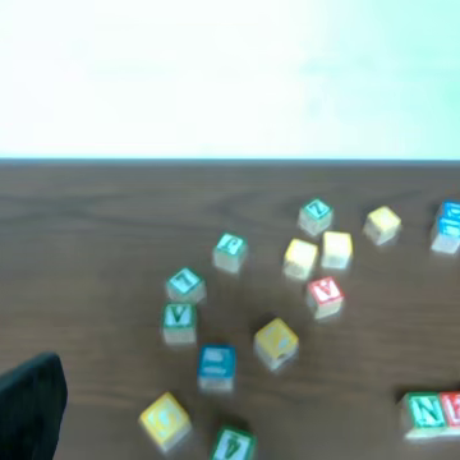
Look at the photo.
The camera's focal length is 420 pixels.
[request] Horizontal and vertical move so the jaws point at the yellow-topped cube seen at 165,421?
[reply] Left by 3.1 inches; down by 8.7 inches
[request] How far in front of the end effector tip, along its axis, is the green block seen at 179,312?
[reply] 10.2 inches
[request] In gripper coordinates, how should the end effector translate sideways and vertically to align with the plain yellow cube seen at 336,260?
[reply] Right by 3.4 inches; down by 6.6 inches
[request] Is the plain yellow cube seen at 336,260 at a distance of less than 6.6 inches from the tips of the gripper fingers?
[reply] No
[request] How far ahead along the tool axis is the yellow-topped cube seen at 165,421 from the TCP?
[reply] 6.5 inches
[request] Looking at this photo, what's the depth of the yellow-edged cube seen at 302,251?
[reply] 18.3 inches
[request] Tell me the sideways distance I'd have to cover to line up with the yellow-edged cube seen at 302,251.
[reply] Right by 1.8 inches
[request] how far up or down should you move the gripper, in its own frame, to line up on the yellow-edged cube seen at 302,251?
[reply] Down by 6.0 inches
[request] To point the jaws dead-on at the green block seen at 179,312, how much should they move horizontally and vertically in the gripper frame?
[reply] Left by 3.1 inches; down by 7.1 inches
